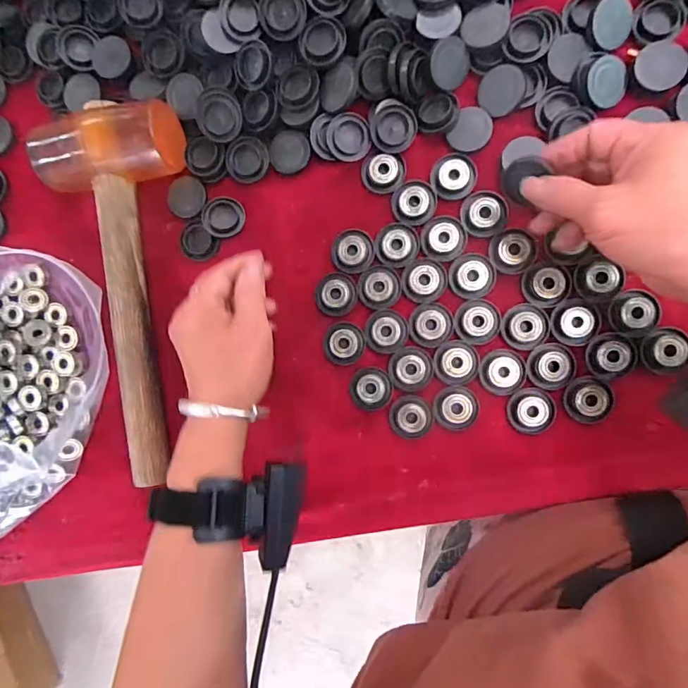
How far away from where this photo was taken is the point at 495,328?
341mm

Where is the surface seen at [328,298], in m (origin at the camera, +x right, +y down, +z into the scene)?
(-0.012, -0.035, 0.359)

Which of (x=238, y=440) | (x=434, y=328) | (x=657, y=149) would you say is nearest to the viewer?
(x=657, y=149)

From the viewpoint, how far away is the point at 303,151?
0.358 metres

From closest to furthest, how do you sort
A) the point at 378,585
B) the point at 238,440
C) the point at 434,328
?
the point at 238,440 < the point at 434,328 < the point at 378,585

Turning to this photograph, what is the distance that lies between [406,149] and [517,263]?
0.118 meters

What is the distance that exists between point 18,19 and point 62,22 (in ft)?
0.153

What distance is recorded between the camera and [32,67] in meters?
0.394

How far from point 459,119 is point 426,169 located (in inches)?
1.60

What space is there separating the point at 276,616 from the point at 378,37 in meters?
1.278

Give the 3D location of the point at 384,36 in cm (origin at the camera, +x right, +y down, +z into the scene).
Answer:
(2.9, -21.8, 33.0)

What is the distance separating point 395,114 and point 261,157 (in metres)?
0.106

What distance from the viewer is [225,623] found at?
26.6 cm

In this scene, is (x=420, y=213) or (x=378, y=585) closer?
(x=420, y=213)

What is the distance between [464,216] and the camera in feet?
1.123

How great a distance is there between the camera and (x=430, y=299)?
34.9cm

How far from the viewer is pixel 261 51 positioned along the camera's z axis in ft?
1.114

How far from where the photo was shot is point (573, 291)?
1.081 feet

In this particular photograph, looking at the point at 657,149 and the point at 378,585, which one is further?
the point at 378,585

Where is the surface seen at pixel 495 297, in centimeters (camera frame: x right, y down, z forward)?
(11.1, -3.4, 34.2)

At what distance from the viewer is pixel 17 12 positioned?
1.296 ft

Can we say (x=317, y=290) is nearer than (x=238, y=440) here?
No

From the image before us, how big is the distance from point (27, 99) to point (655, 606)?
55.4 centimetres
